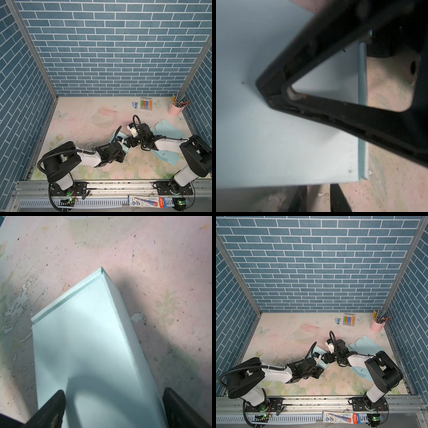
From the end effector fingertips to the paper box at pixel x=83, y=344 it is 4.4 cm.
